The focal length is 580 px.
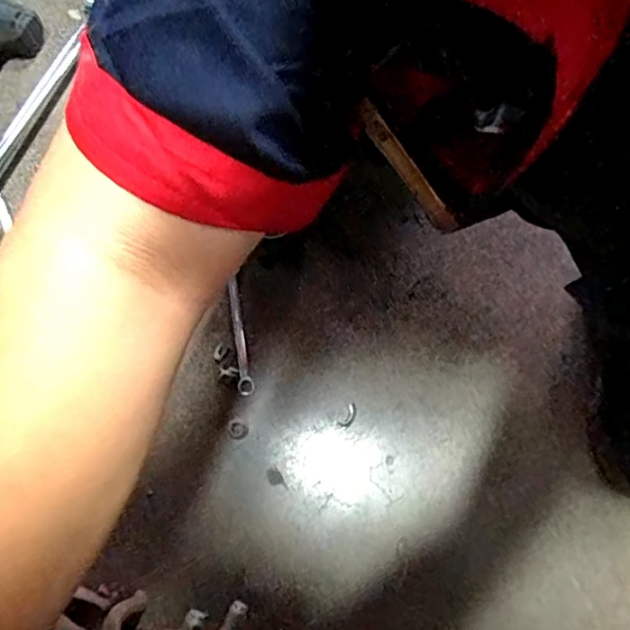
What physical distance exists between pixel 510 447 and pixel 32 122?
75.0cm

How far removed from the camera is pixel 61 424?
0.21 meters

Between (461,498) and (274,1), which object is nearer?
(274,1)

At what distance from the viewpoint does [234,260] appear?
25.7cm

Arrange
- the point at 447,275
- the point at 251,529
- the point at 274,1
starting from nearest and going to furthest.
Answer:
the point at 274,1, the point at 251,529, the point at 447,275

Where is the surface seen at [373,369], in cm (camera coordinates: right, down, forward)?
(7.1, 6.7, 72.4)

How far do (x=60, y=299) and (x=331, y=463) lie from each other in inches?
21.17

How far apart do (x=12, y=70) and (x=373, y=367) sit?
0.65m

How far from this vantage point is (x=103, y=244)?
213 mm

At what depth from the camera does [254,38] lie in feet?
0.61

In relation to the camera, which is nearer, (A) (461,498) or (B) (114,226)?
(B) (114,226)

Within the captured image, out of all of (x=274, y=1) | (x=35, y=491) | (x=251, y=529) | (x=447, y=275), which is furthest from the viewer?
(x=447, y=275)

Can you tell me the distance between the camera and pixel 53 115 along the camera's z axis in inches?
31.36

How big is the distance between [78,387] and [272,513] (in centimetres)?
52.1

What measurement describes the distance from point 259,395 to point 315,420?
7.5cm

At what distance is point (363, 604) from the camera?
0.66m

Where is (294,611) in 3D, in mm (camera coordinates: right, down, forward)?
(-25, 338, 658)

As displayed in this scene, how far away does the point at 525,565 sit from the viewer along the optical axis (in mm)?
670

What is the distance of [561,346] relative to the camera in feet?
2.40

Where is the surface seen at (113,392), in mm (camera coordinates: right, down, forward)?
(-80, 31, 223)

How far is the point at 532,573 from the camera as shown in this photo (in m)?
0.67

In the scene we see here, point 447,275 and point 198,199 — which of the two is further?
point 447,275

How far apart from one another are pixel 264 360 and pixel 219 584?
267 millimetres
